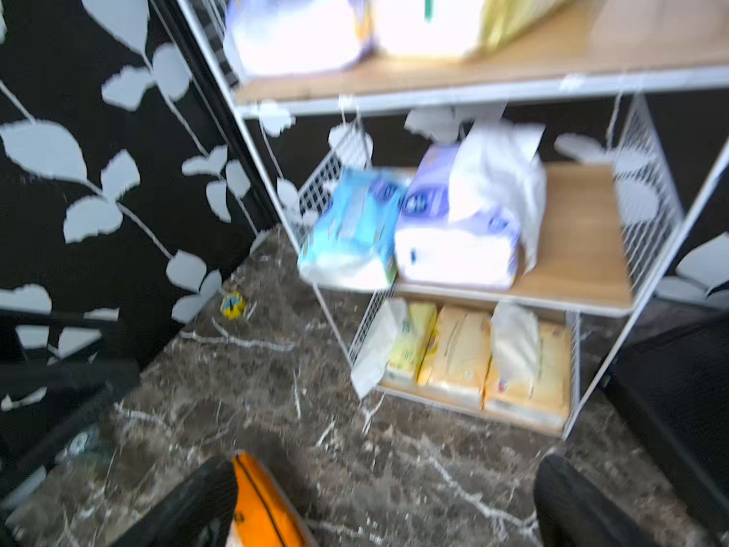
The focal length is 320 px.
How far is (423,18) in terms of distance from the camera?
18.8cm

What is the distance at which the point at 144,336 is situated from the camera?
0.693 m

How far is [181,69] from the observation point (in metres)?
0.663

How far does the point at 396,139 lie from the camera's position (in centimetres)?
58.3

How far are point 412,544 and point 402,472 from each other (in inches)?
2.92

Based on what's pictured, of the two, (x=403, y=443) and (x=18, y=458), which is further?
(x=403, y=443)

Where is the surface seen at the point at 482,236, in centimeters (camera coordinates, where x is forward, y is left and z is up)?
(23.8, -8.9, 2.6)

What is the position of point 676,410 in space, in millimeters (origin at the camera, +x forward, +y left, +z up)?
(341, -351, -143)

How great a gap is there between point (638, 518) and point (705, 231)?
36.1 cm

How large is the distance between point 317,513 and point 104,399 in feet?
1.100

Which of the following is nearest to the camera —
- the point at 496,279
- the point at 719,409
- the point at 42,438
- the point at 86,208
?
the point at 42,438

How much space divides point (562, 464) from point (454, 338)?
384 millimetres

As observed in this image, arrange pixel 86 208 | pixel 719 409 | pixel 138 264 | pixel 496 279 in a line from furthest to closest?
pixel 138 264
pixel 86 208
pixel 719 409
pixel 496 279

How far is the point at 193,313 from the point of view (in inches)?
30.51

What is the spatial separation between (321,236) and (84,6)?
564 mm

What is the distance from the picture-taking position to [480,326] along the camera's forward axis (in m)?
0.459

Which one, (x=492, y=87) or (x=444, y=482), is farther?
(x=444, y=482)

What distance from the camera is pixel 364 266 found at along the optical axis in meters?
0.282

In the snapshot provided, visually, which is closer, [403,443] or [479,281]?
[479,281]

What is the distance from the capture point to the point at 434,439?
0.444 metres

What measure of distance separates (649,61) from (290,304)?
2.068 ft

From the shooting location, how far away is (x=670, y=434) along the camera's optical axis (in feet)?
1.081

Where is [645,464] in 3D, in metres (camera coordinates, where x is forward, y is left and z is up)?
(0.365, -0.338, -0.214)
